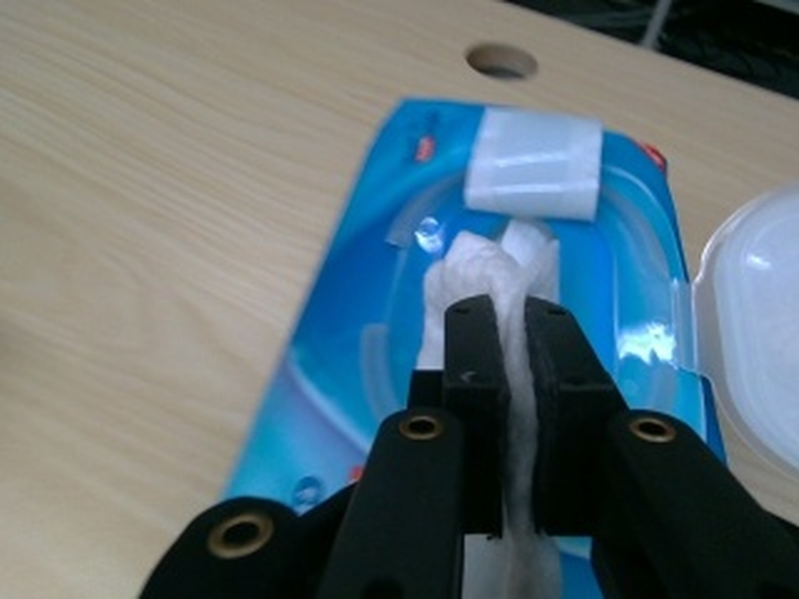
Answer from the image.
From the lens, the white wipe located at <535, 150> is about 168 mm away.
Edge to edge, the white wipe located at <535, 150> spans 38 mm.
